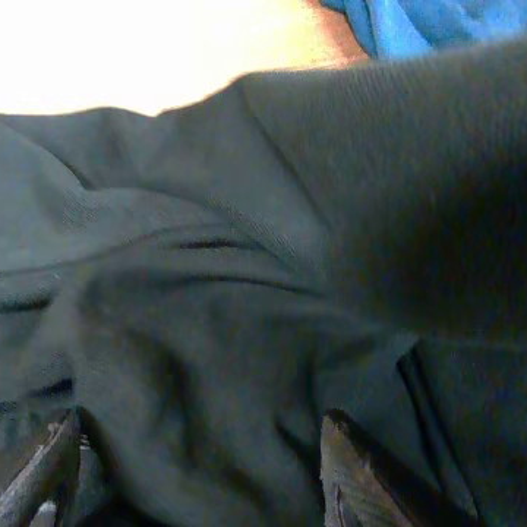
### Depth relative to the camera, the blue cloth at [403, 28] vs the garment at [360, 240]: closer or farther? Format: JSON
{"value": "farther"}

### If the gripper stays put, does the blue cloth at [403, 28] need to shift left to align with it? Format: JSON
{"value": true}

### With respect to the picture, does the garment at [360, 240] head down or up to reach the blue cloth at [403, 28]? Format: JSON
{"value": "up"}

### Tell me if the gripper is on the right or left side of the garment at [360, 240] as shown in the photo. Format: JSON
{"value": "left"}

